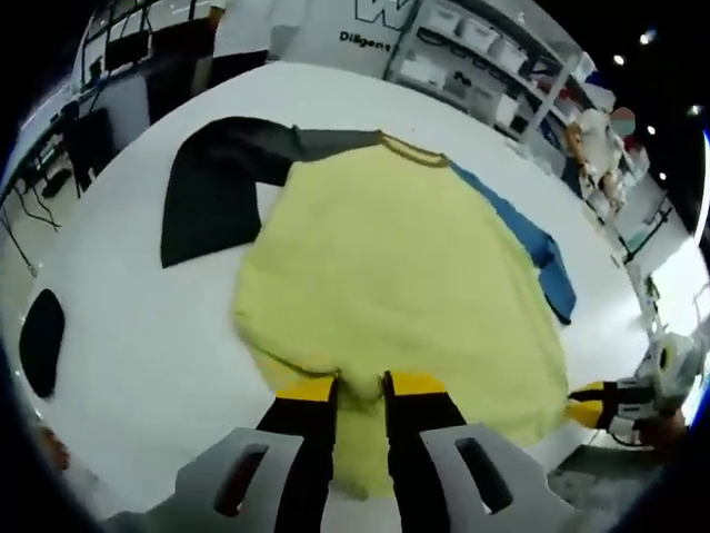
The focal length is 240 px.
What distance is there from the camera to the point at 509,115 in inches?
63.35

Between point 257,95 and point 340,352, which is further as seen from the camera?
point 257,95

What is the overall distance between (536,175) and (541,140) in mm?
613

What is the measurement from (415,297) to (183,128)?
0.40 metres

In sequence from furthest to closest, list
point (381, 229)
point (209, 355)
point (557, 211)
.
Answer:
point (557, 211) → point (381, 229) → point (209, 355)

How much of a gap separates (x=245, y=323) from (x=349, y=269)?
8.6 centimetres

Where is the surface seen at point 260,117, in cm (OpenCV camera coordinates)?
(-15.2, -23.6, 29.9)

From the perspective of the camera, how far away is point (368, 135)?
327mm

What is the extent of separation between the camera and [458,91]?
191.2cm

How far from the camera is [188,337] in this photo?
12.0 centimetres

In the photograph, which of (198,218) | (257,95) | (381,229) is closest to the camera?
(198,218)

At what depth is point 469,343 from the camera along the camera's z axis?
0.17m

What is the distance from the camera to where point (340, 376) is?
132 millimetres

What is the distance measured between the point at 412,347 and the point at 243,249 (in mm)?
146

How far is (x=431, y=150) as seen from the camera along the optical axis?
0.37 meters

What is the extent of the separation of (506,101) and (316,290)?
2586 mm

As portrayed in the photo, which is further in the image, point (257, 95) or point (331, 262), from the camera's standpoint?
point (257, 95)

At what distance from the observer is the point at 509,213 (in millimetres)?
332

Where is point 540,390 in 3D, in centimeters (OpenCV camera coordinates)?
(19.1, 12.8, 16.1)

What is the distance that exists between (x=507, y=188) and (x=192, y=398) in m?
0.58

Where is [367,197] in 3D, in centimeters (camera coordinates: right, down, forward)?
(1.2, -7.1, 23.5)

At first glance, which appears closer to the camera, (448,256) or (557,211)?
(448,256)

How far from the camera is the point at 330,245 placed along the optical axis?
0.613 feet
